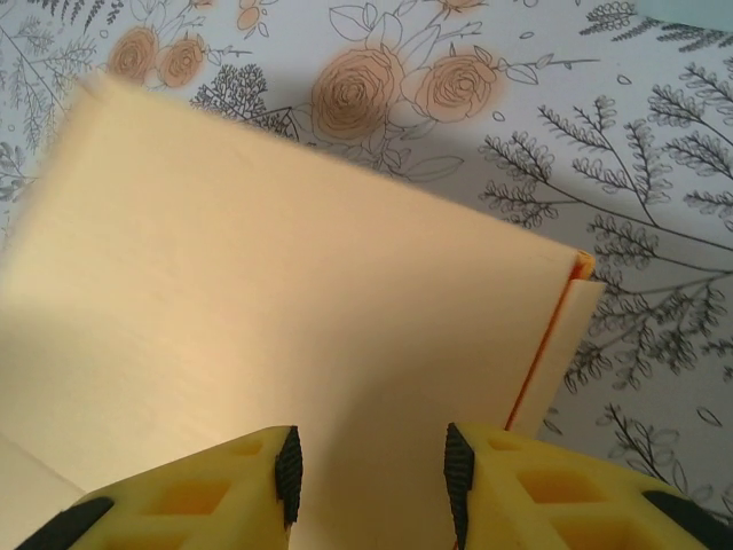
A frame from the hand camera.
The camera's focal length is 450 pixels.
From where the picture was taken, the point at [104, 125] is about 15 centimeters away.
The distance between the camera and the point at [176, 251] comes out to 14 centimeters.
From the lens, the point at [709, 276] is about 12 centimeters away.
For the point at [559, 49] versus the point at [288, 347], the deeper object is the point at [559, 49].
The scene depth at the point at [282, 298] is 13 centimeters.
distance from the point at [176, 251] to the point at [709, 276] is roughly 15 centimeters
The estimated distance from the point at [104, 125] to the point at [531, 375] is 15 centimeters.
